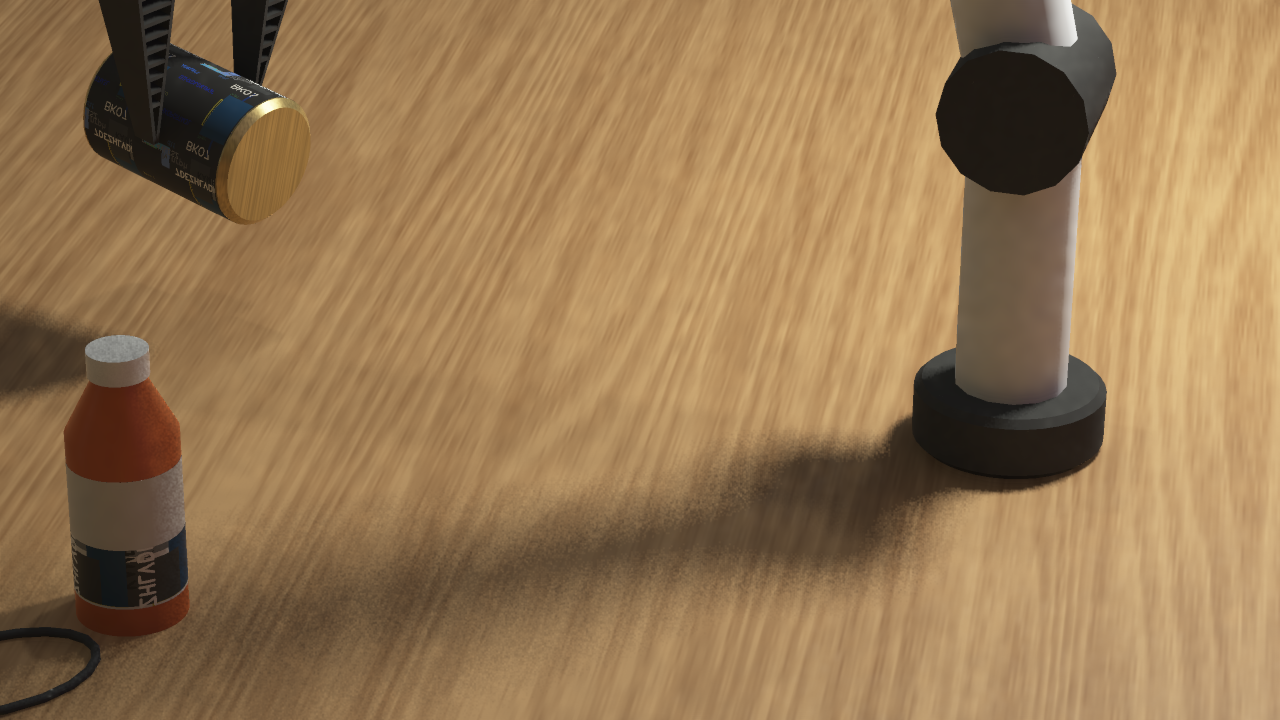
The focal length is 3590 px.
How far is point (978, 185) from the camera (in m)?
1.84
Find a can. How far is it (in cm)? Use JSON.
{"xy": [206, 137], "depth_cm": 193.5}
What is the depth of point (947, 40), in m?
2.47
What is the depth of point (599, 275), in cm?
211.0
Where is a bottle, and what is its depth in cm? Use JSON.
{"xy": [125, 496], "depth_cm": 169.5}
